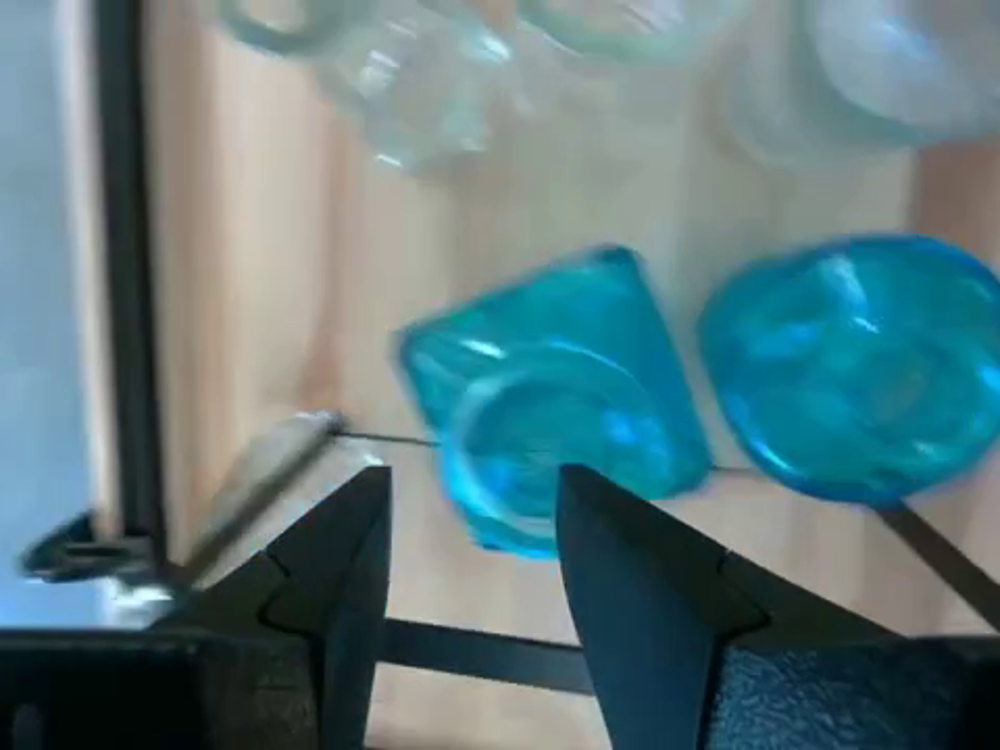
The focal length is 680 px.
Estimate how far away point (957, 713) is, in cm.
3.7
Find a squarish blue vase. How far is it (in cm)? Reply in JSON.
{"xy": [553, 396], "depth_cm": 15.6}
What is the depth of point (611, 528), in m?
0.082
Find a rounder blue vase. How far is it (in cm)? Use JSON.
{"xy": [863, 365], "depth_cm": 15.4}
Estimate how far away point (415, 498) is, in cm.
33.1
